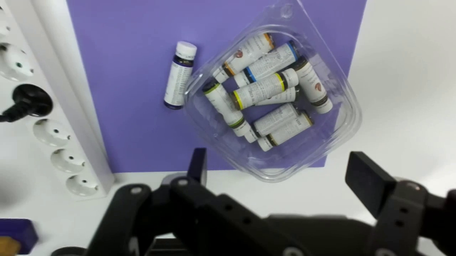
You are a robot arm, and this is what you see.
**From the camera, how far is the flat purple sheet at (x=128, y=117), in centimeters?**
34.6 centimeters

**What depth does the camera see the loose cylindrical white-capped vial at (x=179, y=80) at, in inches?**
11.7 inches

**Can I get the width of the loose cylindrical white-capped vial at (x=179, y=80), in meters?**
0.023 meters

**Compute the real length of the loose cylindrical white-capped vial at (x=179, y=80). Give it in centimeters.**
7.9 centimeters

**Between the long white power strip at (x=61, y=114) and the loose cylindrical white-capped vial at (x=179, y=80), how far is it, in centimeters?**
13.9 centimeters

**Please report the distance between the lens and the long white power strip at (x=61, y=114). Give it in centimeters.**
29.7 centimeters

